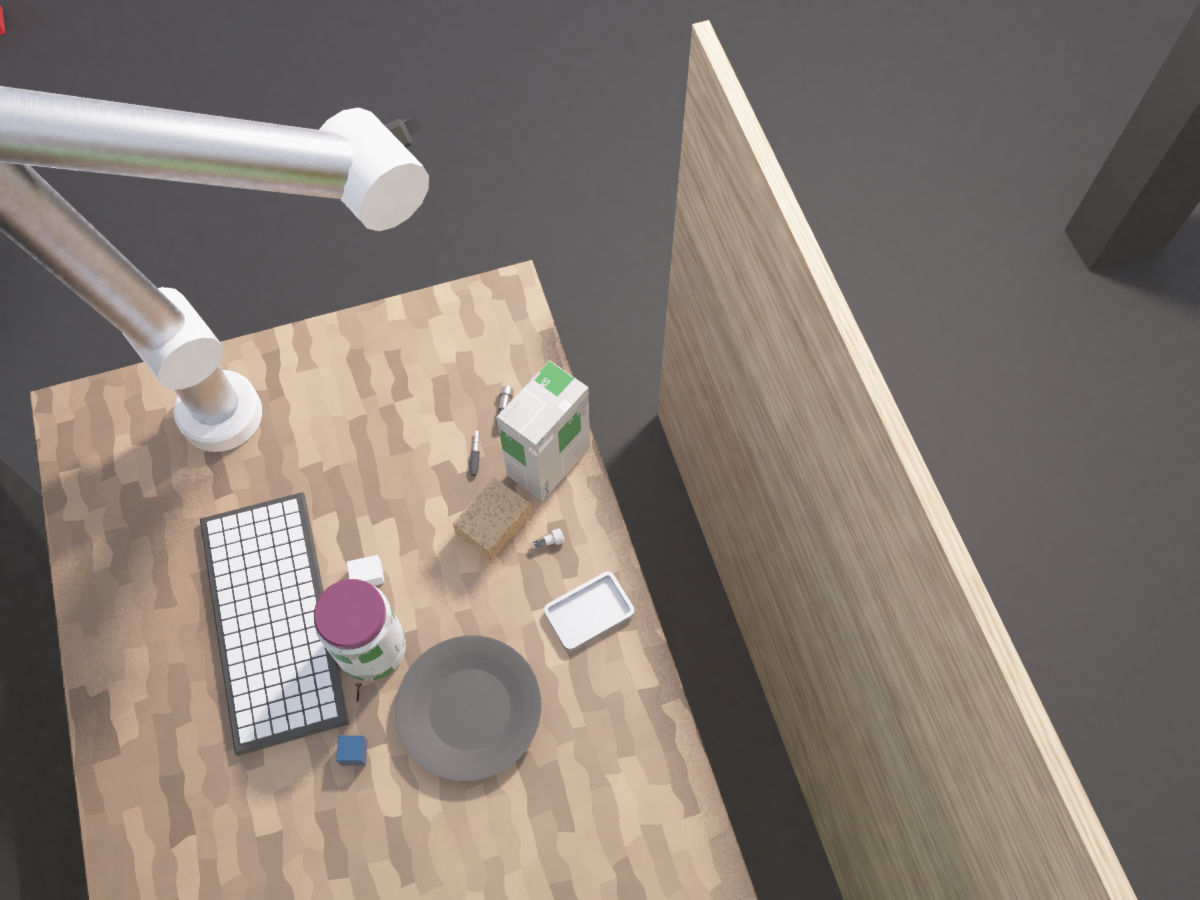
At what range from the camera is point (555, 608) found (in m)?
1.388

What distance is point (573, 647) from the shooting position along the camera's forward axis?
1.357 metres

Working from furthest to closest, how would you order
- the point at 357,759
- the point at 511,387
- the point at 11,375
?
the point at 11,375 → the point at 511,387 → the point at 357,759

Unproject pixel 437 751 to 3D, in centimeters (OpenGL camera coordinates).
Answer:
(-18.5, -34.3, -130.7)

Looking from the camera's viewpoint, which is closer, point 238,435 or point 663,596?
point 238,435

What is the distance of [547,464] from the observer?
138.2cm

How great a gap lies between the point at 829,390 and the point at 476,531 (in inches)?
18.15

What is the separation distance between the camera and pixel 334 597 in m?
1.255

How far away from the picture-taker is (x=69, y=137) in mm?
962

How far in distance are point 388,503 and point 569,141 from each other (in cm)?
128.5

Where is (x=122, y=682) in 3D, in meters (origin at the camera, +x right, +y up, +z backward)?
(-0.562, -0.274, -1.353)

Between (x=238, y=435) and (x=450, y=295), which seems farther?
(x=450, y=295)

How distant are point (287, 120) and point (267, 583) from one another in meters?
1.459

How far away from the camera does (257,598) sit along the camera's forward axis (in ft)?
4.528

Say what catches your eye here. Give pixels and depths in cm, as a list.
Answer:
- plug [475,456]: 146.8 cm
- cube [352,750]: 129.0 cm

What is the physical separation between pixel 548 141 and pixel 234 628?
146.3 centimetres

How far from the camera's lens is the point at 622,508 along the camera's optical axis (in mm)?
2111

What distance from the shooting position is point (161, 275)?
233.9 cm
